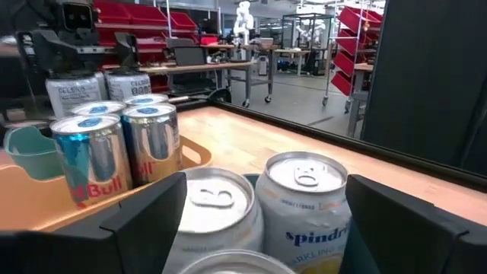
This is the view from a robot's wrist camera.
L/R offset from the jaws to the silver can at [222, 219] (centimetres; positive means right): -2.3
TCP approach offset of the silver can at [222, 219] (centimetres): 2.9
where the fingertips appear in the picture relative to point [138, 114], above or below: below
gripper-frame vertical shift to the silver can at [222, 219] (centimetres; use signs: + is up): -4.4
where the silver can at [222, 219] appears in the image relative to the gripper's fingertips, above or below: below
